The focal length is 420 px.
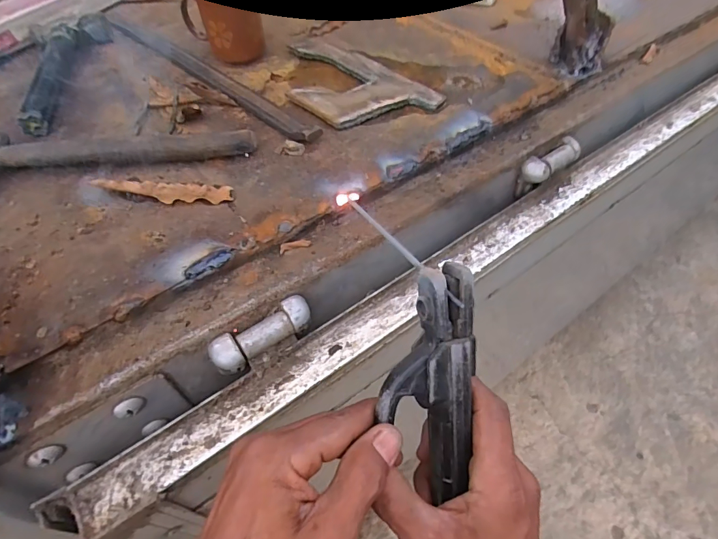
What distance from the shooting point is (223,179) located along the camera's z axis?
0.413 meters

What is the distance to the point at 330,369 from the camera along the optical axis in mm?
354

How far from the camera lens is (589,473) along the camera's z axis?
1.359 meters

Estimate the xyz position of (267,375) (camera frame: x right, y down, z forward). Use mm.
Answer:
(-77, 89, 350)

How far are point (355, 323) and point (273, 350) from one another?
0.078 metres

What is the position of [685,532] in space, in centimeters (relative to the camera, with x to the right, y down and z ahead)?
(98.5, 79.3, 125.8)

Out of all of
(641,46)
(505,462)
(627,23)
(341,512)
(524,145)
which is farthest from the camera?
(627,23)

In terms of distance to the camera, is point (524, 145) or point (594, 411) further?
point (594, 411)

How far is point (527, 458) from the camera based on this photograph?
1408mm

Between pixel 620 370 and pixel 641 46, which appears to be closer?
pixel 641 46

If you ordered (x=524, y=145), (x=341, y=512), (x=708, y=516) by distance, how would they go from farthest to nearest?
(x=708, y=516) > (x=524, y=145) > (x=341, y=512)

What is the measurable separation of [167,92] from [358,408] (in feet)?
1.588

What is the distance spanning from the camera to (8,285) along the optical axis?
1.106ft

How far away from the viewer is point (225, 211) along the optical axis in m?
0.383

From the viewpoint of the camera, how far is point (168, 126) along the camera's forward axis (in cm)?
48.2

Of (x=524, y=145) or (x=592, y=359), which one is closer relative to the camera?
(x=524, y=145)

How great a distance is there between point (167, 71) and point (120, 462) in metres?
0.489

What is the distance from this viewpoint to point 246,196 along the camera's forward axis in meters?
0.393

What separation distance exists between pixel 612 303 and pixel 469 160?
163.3 centimetres

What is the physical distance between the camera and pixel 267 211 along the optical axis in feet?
1.243

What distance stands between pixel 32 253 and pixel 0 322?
0.071 metres

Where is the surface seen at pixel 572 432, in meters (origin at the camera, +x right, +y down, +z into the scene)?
(0.736, 0.562, 1.437)

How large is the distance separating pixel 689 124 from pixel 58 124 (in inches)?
32.24
